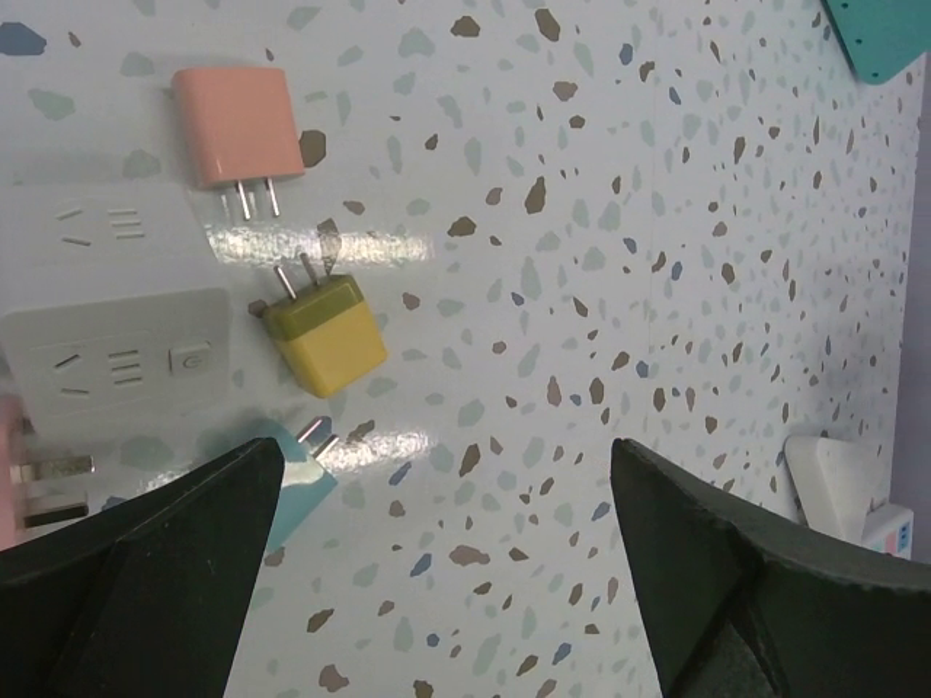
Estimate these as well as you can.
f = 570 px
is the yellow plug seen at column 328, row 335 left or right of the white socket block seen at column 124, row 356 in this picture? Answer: Right.
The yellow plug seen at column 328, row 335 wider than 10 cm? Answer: No.
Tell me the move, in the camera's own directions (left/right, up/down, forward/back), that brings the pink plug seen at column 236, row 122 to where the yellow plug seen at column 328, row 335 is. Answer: Right by 2.9 cm, down by 8.2 cm, forward by 3.0 cm.
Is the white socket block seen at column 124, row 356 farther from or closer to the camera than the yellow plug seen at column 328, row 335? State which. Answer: Closer.
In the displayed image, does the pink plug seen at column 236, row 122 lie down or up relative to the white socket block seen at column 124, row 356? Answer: Up.
